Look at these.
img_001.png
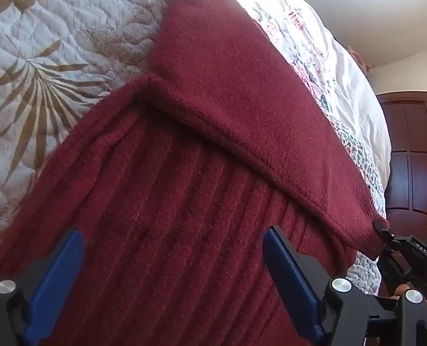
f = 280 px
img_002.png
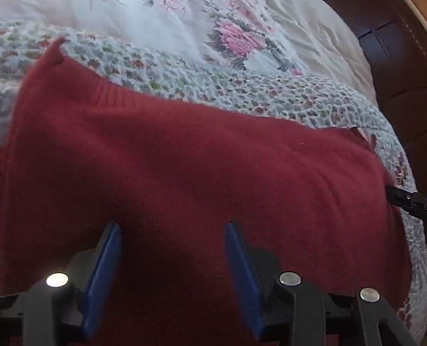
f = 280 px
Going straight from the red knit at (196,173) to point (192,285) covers 64 mm.
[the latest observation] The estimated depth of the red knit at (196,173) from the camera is 162 mm.
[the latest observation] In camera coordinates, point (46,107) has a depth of 135 mm.
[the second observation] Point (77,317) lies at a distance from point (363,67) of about 1094 mm.
